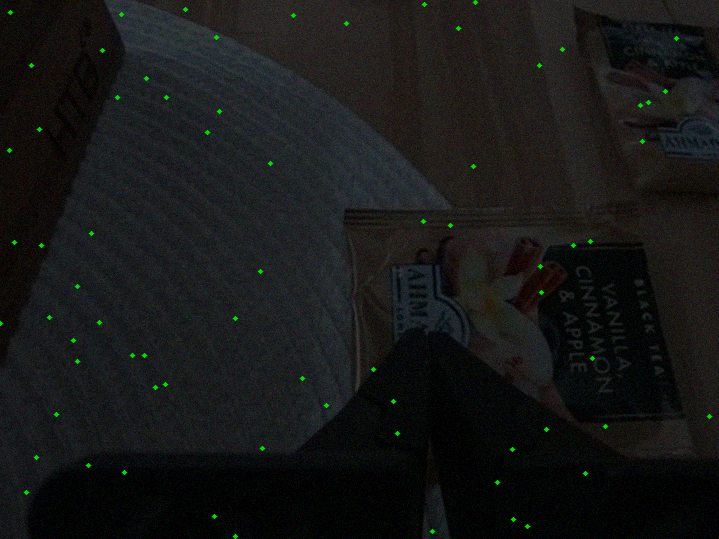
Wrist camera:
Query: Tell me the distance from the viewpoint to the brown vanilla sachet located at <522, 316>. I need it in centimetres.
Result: 10.7cm
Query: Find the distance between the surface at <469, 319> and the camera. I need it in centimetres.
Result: 10.7cm
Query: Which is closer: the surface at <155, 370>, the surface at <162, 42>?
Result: The surface at <155, 370>
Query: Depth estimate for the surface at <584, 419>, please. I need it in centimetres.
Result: 9.8cm
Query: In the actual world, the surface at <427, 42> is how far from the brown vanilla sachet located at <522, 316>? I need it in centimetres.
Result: 9.5cm
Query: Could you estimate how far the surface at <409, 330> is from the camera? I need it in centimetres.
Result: 10.6cm
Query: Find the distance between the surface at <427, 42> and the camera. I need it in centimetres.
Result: 15.2cm
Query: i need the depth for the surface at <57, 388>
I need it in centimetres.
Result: 10.3cm
